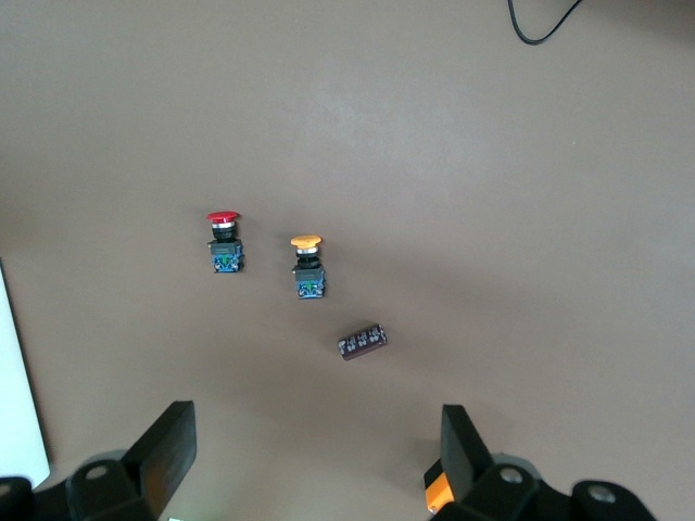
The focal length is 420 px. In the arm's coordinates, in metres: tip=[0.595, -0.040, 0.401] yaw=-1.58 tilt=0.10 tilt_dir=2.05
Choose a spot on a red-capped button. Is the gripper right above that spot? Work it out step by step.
Red-capped button: at (218, 217)
Going straight down, the gripper lands at: (364, 258)
Gap right in the image ≈ -0.186 m
Gap up in the image ≈ 0.056 m
Image right, in the arm's axes = (cos(yaw), sin(yaw)) = (cos(-1.58), sin(-1.58)) = (-0.009, -1.000)
Image up, in the arm's axes = (-sin(yaw), cos(yaw)) = (1.000, -0.009)
Move = gap right × image right + gap up × image up = -0.186 × (-0.009, -1.000) + 0.056 × (1.000, -0.009) = (0.058, 0.185) m
New position = tip + move = (0.595, -0.040) + (0.058, 0.185) = (0.653, 0.145) m
Distance to move = √(0.058² + 0.185²) = 0.194 m
Lined up (within 0.02 m)? 0.194 ≥ 0.02, so no
